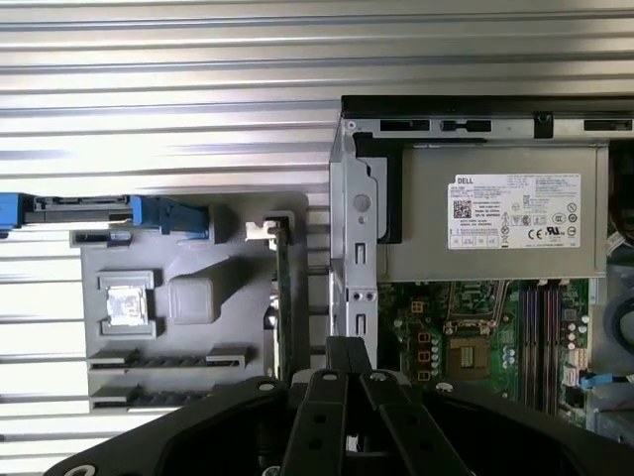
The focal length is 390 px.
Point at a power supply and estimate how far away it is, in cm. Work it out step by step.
Location: (495, 212)
Endpoints: (490, 142), (493, 278)
Size in the image = √((493 − 490)² + (278 − 142)²) = 136 px
True size ≈ 7.8 cm
Depth = focal length × true size ÷ size in the image = 390 × 7.8 ÷ 136 = 22.4 cm
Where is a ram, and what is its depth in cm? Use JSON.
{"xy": [529, 347], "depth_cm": 36.8}
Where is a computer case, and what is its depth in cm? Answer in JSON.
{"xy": [352, 249], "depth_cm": 20.8}
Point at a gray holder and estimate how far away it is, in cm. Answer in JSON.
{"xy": [229, 328], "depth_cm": 37.2}
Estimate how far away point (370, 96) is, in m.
0.208
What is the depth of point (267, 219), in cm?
33.1
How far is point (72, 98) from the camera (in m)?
0.370
